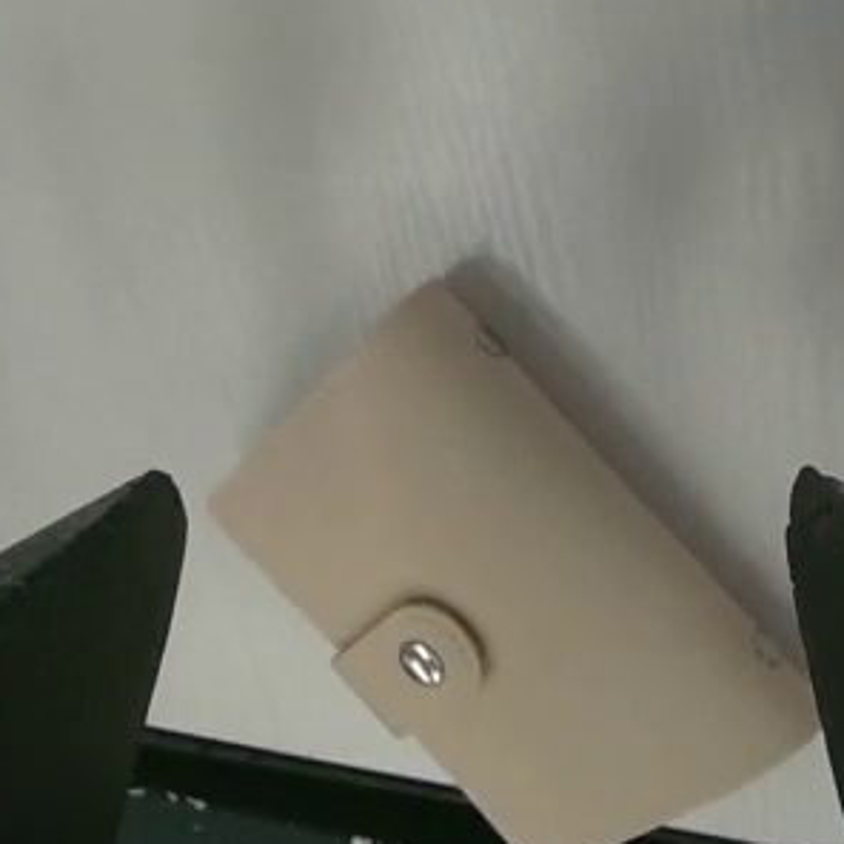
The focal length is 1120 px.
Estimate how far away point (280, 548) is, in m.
0.223
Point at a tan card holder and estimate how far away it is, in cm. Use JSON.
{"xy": [517, 617], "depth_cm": 20.4}
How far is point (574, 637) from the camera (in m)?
0.202
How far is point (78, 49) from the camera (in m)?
0.223
